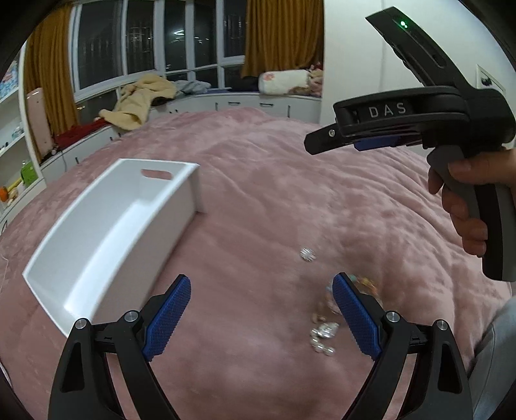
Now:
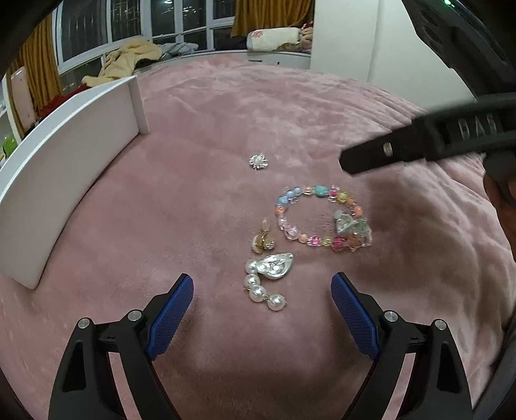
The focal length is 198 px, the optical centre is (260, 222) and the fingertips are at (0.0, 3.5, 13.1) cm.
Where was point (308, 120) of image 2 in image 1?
[336, 204]
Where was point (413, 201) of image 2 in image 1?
[411, 275]
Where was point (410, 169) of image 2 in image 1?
[411, 247]
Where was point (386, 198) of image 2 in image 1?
[393, 276]
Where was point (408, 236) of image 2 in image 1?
[405, 303]
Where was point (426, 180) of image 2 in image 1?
[423, 253]
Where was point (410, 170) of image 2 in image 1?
[411, 248]
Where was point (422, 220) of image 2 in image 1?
[416, 289]
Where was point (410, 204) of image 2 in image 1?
[409, 279]
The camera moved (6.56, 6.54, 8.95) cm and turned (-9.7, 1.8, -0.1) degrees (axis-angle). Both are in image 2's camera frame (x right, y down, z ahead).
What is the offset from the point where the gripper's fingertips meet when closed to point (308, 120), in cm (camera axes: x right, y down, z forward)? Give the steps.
Same point in image 1: (336, 204)
Lens distortion: too large to triangulate
Depth by eye ≈ 27.9 cm
Right of the camera ≈ 7.7 cm
Down from the camera ≈ -16.1 cm
Offset = (right, down, depth) - fingertips = (7.7, -16.1, 27.9) - (0.0, 3.5, 13.1) = (7.7, -19.6, 14.8) cm
Would closing now pinch that exact spot? no
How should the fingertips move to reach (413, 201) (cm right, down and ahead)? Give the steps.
Same point in image 1: (411, 275)
Lens distortion: too large to triangulate
Depth by eye ≈ 16.4 cm
Right of the camera ≈ 16.4 cm
Down from the camera ≈ -2.3 cm
Offset = (right, down, depth) - fingertips = (16.4, -2.3, 16.4) - (0.0, 3.5, 13.1) = (16.4, -5.8, 3.3) cm
Would closing now pinch that exact spot? no
